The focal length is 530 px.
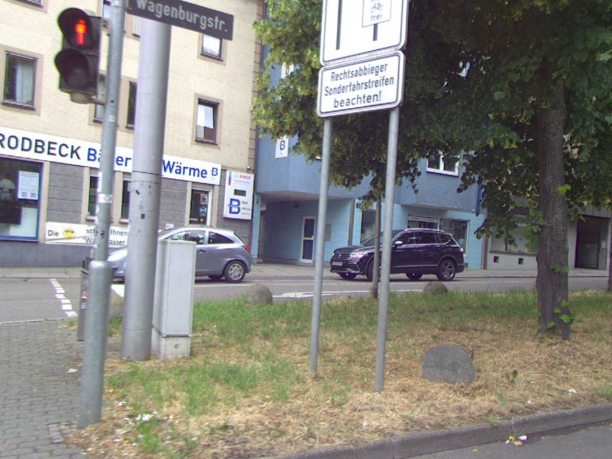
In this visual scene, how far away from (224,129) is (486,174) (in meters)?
15.2

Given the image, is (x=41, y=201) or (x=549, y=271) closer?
(x=549, y=271)

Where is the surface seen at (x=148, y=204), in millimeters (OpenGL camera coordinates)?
(-1690, 253, -5646)

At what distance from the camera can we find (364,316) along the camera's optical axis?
23.9 ft

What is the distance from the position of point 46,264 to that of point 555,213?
15305 millimetres

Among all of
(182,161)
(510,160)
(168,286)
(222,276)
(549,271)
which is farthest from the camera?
(182,161)

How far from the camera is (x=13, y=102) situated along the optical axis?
16498 mm

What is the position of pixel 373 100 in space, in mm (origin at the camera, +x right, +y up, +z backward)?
(582, 1078, -4684)

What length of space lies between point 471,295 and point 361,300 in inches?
113

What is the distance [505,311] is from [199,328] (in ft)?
15.1

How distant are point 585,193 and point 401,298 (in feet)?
10.5

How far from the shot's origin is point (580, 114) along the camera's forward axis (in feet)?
20.3

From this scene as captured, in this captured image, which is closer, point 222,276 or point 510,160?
point 510,160

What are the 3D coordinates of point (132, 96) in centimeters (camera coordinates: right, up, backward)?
(-186, 136, -562)

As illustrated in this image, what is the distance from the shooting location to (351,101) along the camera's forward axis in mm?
4827

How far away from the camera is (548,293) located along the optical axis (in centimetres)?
626

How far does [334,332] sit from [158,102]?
3.35 metres

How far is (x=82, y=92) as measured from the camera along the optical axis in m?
3.75

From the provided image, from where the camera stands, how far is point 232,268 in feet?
46.5

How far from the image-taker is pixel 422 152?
8.22m

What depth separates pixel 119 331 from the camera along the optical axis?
6.70 meters

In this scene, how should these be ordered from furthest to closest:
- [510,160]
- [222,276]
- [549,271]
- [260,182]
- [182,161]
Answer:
[260,182] → [182,161] → [222,276] → [510,160] → [549,271]

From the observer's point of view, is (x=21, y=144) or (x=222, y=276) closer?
(x=222, y=276)
